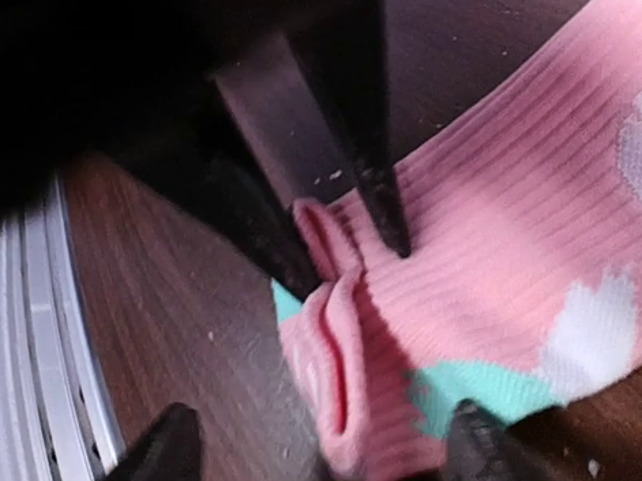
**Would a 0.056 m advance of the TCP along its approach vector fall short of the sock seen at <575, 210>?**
No.

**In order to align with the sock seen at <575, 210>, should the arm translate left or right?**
Right.

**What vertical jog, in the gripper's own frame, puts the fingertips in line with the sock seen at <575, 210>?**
Up: 0.040 m.

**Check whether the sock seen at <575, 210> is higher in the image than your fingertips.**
Yes.

